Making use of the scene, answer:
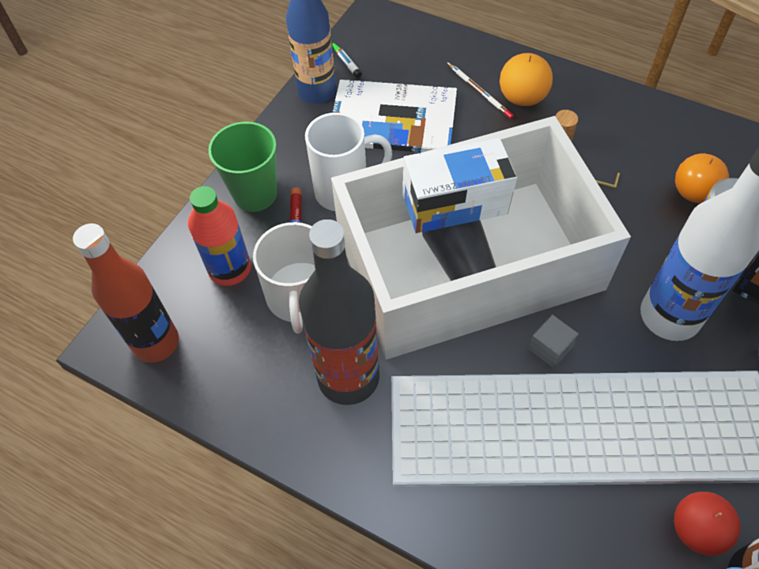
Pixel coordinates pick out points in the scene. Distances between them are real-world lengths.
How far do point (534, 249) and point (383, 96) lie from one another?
13.43 inches

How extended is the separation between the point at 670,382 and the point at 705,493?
0.141 meters

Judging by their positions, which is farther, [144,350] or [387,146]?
[387,146]

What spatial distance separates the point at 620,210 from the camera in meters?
1.017

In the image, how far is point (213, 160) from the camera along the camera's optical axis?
37.51 inches

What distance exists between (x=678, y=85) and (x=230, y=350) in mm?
1595

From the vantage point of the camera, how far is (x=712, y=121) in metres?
1.096

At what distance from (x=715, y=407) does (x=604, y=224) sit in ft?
0.807

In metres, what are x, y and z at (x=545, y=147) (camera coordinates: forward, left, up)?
(0.975, -0.218, 0.181)

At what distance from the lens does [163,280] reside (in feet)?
3.207

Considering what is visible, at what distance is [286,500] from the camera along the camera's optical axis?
1452 millimetres

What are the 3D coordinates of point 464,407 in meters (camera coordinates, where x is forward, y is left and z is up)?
(0.860, -0.099, -0.143)

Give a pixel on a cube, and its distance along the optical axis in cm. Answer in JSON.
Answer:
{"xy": [553, 341], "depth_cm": 87.3}

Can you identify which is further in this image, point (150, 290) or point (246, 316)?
point (246, 316)

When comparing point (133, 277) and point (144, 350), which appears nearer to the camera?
point (133, 277)

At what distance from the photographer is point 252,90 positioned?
6.678 ft

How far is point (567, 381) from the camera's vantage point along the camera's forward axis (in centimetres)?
87.0

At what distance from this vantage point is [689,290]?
2.689 feet
